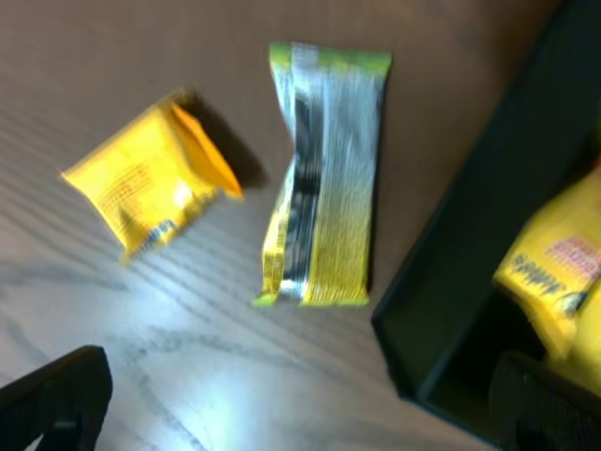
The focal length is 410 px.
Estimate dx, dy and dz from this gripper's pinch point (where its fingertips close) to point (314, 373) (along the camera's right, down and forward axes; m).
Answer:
(0.009, 0.045, 0.120)

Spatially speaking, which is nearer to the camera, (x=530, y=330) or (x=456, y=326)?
(x=456, y=326)

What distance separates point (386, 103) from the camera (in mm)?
203

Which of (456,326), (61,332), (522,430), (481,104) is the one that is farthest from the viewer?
(61,332)

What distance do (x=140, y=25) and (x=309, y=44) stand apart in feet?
0.286

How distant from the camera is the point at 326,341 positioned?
0.214 m

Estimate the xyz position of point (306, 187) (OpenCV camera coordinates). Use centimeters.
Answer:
(0.2, -1.7, 18.1)

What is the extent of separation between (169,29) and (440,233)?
0.550 feet

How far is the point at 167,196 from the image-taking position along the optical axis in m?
0.185

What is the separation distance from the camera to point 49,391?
0.074 m

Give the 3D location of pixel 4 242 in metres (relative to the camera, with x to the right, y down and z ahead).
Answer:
(-0.162, 0.009, 0.219)

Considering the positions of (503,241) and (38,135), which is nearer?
(503,241)

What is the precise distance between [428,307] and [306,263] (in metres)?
0.057

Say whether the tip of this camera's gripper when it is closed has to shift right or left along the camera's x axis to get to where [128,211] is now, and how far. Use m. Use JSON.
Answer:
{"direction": "left", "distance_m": 0.077}

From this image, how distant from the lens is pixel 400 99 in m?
0.202

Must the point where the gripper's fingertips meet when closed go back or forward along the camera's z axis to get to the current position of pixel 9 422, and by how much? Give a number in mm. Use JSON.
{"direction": "back", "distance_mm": 31}

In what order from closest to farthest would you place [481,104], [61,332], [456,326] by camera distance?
[456,326] < [481,104] < [61,332]

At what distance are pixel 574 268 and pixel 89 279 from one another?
234mm

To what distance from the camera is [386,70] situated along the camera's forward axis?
0.196 meters

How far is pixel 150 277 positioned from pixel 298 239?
8.8 centimetres

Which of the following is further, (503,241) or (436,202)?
(436,202)

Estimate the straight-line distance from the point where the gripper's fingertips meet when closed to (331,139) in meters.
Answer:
0.113

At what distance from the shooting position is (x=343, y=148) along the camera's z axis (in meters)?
0.183

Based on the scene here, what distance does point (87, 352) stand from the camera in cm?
8.8

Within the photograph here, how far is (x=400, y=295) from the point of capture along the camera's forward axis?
0.631 ft

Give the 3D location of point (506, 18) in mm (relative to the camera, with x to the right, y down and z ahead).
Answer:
(100, -101, 197)

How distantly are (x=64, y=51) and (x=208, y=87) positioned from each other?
0.078 meters
